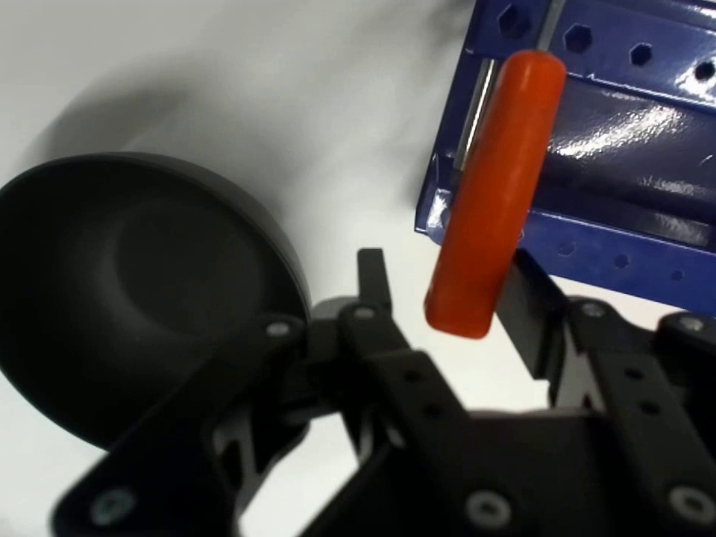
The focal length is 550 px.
what depth is the black bowl at <56, 247> at
33.1 centimetres, roughly.
What is the Euclidean distance between the orange handle at <496, 195> and the black bowl at <56, 247>?
My estimate is 28.3 centimetres.
What's the biggest dimension of the orange handle at <496, 195>?
Approximately 8.6 centimetres.
Tell me the distance from the viewpoint to the orange handle at <496, 195>.
The camera is 15.6 centimetres from the orange handle at <496, 195>.
